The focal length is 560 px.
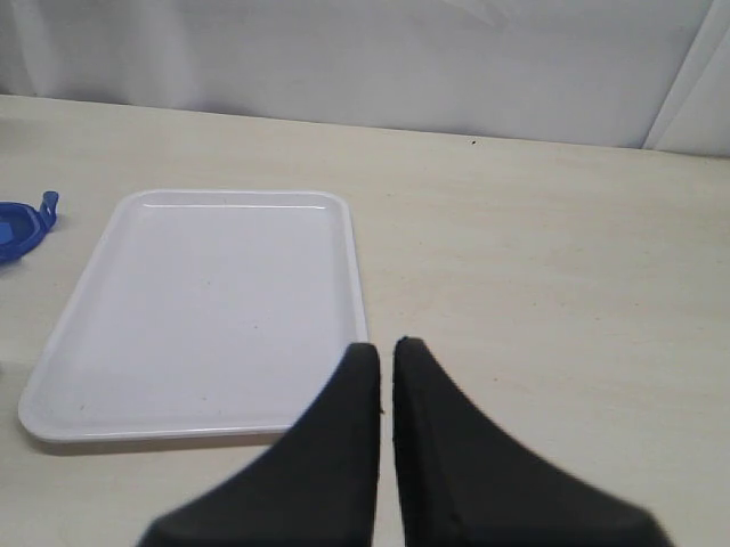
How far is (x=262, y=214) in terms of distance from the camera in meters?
0.473

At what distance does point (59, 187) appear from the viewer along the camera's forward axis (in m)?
0.491

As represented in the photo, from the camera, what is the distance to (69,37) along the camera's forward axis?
1.935 feet

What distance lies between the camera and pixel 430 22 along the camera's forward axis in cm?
55.3

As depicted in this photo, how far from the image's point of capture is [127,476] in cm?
28.2

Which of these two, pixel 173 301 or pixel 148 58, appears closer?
pixel 173 301

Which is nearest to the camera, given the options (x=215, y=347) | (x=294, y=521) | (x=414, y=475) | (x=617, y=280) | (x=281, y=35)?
(x=294, y=521)

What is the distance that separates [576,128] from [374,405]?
0.594 m

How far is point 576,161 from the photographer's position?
0.594m

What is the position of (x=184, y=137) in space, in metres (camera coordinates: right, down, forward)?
(-0.185, -0.117, 0.582)

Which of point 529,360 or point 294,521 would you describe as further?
point 529,360

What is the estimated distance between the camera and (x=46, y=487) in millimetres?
275

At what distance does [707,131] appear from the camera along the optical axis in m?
0.601

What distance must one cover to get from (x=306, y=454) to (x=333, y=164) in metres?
0.496

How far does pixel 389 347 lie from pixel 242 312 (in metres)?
0.101

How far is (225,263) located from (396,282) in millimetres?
128

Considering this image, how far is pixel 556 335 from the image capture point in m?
0.381

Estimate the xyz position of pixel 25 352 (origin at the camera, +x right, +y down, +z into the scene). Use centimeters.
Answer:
(-20.3, 6.2, 34.1)

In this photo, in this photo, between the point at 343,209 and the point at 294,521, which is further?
the point at 343,209

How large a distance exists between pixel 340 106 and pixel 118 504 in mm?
453

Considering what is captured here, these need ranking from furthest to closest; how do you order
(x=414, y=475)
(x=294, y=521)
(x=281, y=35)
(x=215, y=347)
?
1. (x=281, y=35)
2. (x=215, y=347)
3. (x=414, y=475)
4. (x=294, y=521)

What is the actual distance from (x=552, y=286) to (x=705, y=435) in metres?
0.138

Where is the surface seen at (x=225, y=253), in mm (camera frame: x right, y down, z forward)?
(-105, 2, 428)
